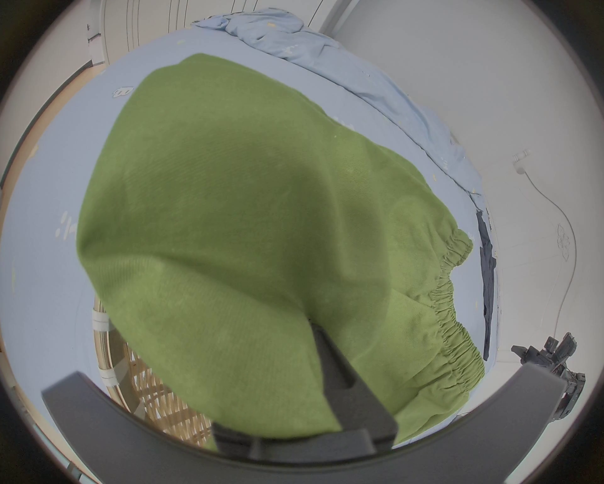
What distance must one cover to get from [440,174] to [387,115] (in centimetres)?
27.0

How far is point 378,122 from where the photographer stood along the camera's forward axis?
0.33 meters

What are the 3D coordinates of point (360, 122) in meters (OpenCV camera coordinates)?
(0.125, -0.253, 0.287)

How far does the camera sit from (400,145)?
0.34 m

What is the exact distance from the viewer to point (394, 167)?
0.370ft

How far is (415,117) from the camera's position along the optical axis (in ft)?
1.26

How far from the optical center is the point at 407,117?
14.89 inches

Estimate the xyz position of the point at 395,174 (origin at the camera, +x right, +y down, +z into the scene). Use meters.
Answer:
(0.077, -0.055, 0.116)

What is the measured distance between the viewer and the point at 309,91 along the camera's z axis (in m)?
0.25

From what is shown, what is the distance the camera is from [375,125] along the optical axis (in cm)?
31.1

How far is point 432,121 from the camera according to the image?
45.2cm

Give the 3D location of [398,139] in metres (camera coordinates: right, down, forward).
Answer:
(0.250, -0.267, 0.342)

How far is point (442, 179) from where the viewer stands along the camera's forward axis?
423 mm
